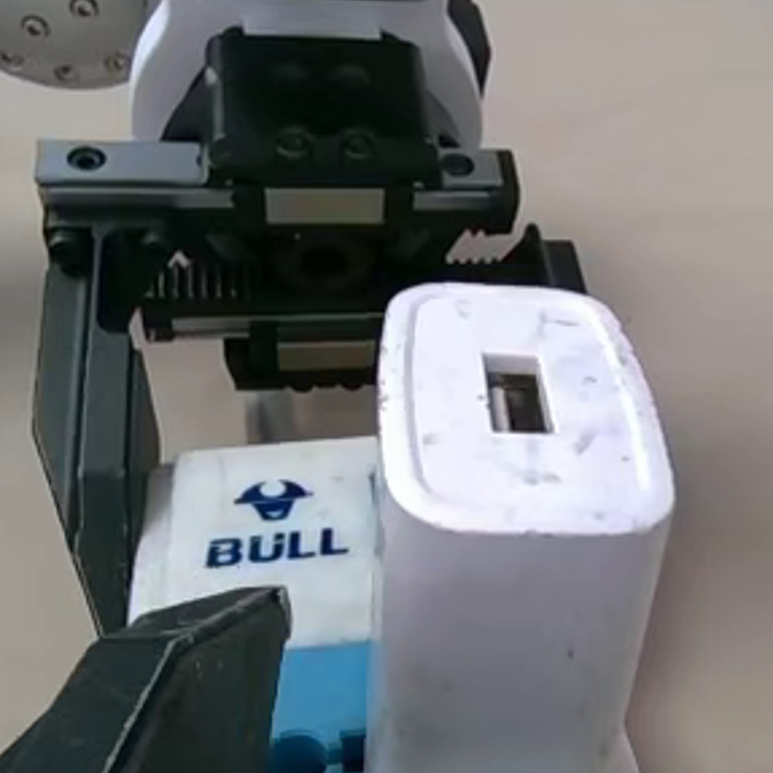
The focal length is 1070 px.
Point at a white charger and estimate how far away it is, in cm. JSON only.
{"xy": [513, 577], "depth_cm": 9.1}
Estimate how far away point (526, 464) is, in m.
0.095
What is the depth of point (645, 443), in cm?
9.8
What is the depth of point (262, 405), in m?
0.228
